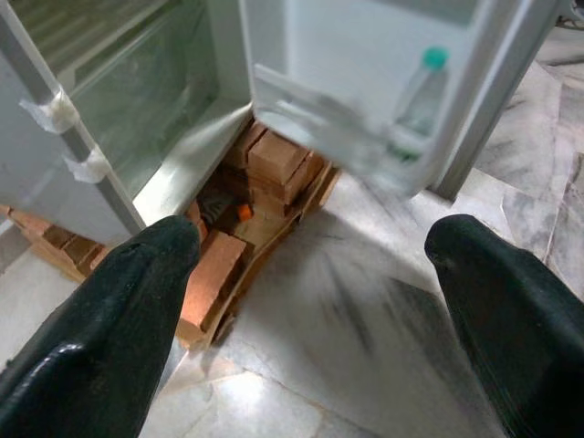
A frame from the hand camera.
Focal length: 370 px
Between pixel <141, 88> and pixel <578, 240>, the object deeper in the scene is pixel <578, 240>.
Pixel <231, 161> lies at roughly 869 millimetres from the camera.
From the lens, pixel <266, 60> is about 639 millimetres away.
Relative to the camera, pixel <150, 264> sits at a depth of 73 millimetres.
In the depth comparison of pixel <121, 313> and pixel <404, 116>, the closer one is pixel <121, 313>.
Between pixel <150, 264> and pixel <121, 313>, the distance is 13 millimetres.
